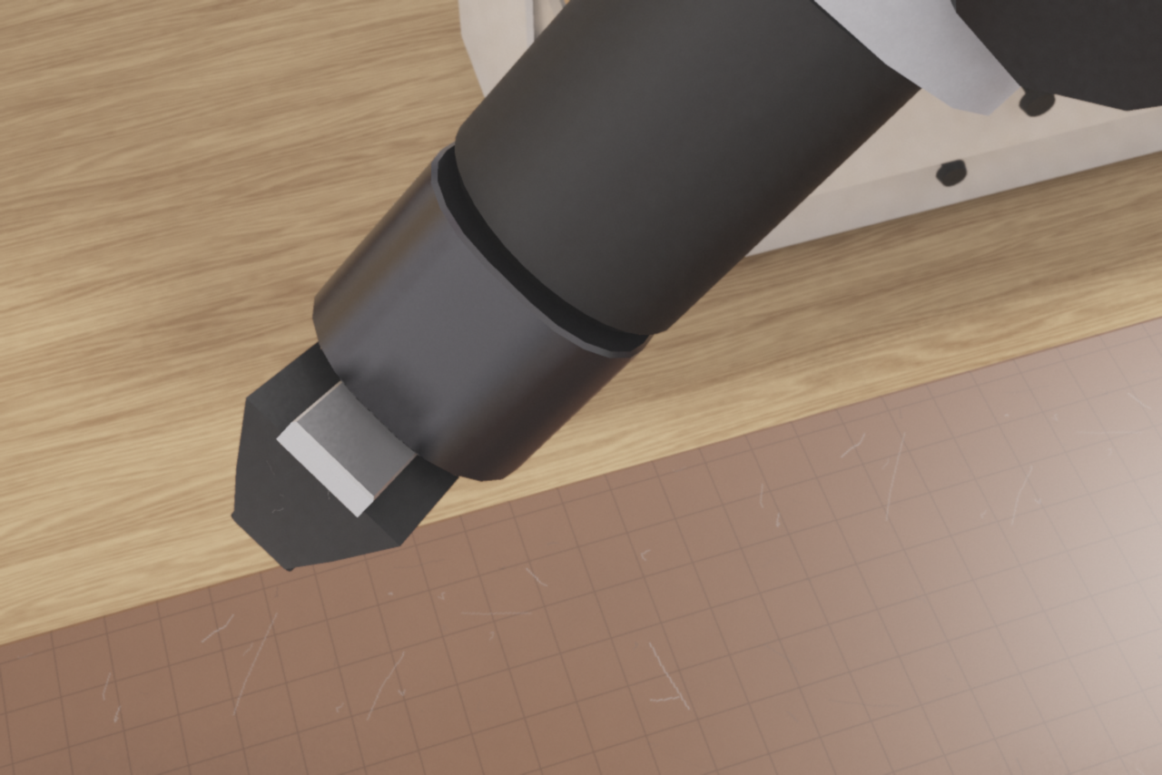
[request] If I'm looking through this camera, how far away is the spot at x=471, y=100?
[A] 153.8 cm
[B] 294.4 cm
[reply] A
[request] Which of the spot at x=1046, y=747 and the spot at x=387, y=495 is at the front, depth-wise?
[A] the spot at x=387, y=495
[B] the spot at x=1046, y=747
[reply] A
[request] Distance from camera: which is greater, the spot at x=740, y=438 or the spot at x=409, y=169?
[A] the spot at x=409, y=169
[B] the spot at x=740, y=438
[reply] A
[request] Find the real distance, not the image one, between the spot at x=409, y=169 and the spot at x=740, y=438.
[A] 100.4 cm
[B] 195.1 cm
[reply] A
[request] Need depth of the spot at x=377, y=518 from the camera.
[A] 46.5 cm
[B] 18.2 cm
[C] 11.4 cm
[D] 29.1 cm
[reply] D
[request] The spot at x=377, y=518 to the spot at x=387, y=495, how far, in cm?
[reply] 0.8 cm.
